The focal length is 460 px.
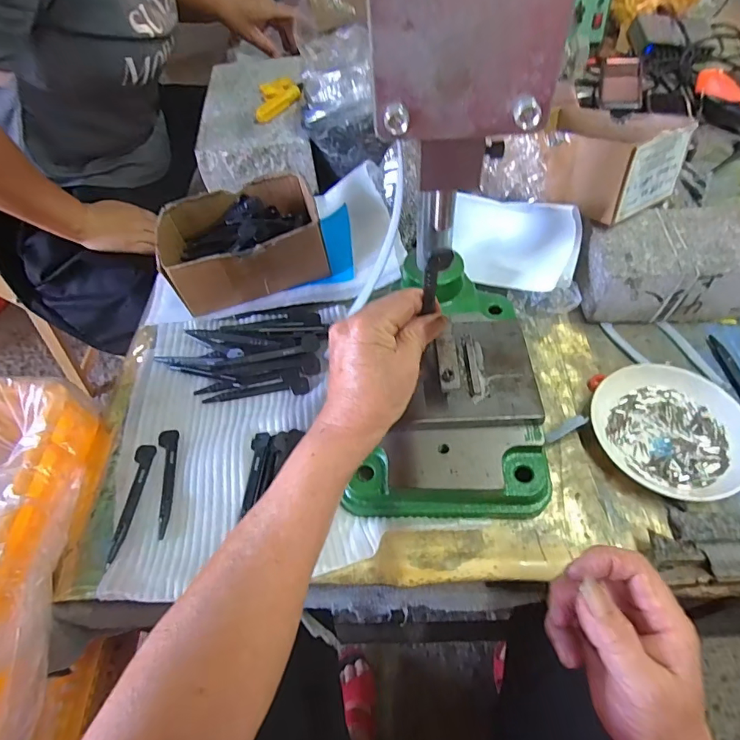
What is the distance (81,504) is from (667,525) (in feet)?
1.51

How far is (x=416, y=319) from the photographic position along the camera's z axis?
323mm

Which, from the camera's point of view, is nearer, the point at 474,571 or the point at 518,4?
the point at 518,4

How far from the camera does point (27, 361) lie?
3.765ft

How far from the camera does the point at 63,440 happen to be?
15.41 inches

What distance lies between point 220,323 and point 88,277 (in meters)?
0.30

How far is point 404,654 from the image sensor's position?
2.470 ft

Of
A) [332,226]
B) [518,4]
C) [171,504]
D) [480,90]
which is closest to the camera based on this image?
[518,4]

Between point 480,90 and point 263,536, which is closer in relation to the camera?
point 480,90

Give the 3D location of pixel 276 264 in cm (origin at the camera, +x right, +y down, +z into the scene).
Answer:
(-9.3, -10.5, 46.0)

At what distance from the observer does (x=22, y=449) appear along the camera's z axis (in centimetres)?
37.8

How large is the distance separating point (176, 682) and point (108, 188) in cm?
69.4

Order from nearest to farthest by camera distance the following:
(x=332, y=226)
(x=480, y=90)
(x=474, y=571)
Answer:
1. (x=480, y=90)
2. (x=474, y=571)
3. (x=332, y=226)

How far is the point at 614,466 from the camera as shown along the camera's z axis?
14.13 inches

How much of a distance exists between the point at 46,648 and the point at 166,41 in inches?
26.99

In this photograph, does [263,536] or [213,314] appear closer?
[263,536]

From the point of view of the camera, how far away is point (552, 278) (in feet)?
1.45

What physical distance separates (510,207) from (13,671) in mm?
538

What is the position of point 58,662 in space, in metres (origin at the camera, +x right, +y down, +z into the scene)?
(-0.225, 0.212, 0.334)

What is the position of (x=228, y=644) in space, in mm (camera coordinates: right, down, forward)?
(-70, 136, 229)

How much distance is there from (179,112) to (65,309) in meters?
0.50

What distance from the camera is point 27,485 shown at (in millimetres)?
358

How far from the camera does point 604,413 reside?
0.39 meters
